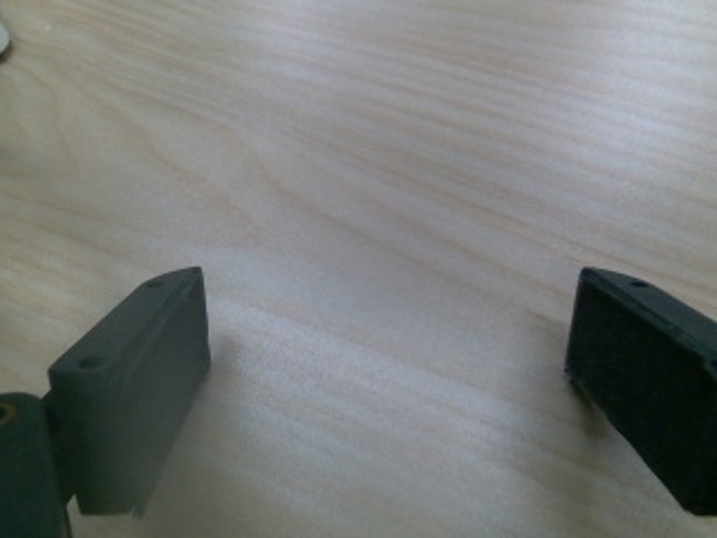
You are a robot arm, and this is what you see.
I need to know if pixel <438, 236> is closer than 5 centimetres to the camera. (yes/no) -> no
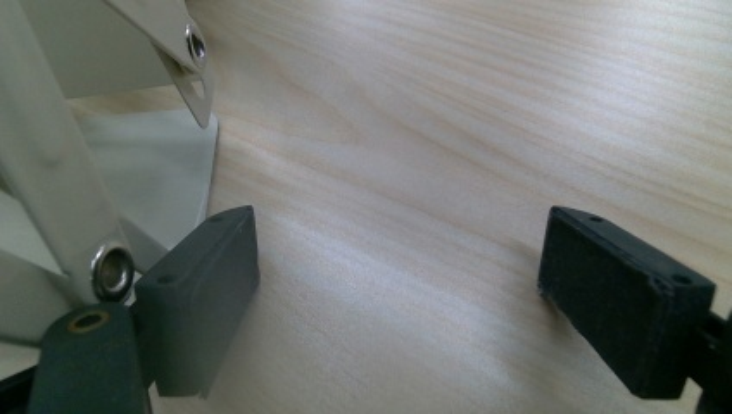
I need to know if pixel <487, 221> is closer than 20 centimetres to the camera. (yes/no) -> yes
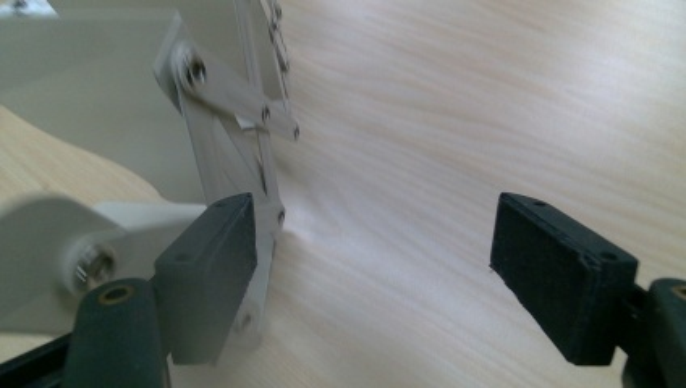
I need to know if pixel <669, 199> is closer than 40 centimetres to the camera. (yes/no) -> yes
